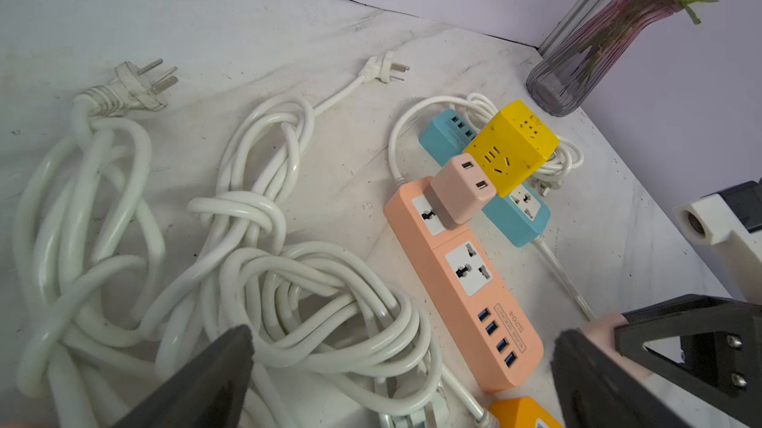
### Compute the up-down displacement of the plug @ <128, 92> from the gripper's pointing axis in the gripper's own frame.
Up by 1.5 inches.

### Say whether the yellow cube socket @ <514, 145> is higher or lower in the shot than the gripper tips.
Higher.

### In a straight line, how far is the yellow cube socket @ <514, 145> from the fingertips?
Around 9.3 inches.

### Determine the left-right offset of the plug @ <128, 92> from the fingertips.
Left by 7.2 inches.

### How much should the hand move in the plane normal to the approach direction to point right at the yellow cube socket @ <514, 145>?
Right by 4.0 inches, down by 1.0 inches.

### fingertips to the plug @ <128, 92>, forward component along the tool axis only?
Around 5.6 inches.

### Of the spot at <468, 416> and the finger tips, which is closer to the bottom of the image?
The spot at <468, 416>.

